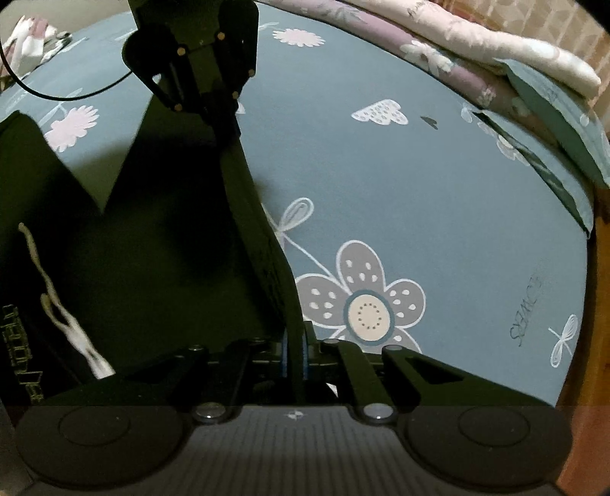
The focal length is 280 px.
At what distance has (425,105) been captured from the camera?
1.612 ft

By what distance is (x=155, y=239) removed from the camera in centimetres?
27.5

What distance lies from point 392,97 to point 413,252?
361 millimetres

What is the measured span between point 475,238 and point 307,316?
26.7cm

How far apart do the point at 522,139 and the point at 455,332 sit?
0.572 metres

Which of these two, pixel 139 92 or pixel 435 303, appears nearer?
pixel 435 303

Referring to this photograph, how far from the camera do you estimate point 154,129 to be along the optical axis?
352 millimetres

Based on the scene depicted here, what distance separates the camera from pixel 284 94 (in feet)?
1.418

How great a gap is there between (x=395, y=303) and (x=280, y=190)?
0.187m

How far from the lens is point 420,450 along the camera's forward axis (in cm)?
4.1

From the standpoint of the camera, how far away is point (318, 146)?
37.8cm

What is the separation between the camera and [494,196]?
39.1 cm

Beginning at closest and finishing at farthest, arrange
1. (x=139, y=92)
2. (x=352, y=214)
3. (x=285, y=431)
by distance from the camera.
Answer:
(x=285, y=431) → (x=352, y=214) → (x=139, y=92)

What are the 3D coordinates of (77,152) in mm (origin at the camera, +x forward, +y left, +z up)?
(332, 353, 175)

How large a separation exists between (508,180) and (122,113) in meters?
0.731

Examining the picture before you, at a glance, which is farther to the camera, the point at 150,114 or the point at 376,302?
the point at 150,114

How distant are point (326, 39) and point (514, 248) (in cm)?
68.8

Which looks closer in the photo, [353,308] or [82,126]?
[353,308]

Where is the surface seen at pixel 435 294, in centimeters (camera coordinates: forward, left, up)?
(29.5, -16.1, -3.9)

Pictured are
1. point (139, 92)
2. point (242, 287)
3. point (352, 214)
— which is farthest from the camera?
point (139, 92)

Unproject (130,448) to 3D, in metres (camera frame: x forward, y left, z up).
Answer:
(0.039, 0.032, -0.036)

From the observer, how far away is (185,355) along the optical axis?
81 millimetres

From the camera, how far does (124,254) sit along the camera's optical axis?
0.261m
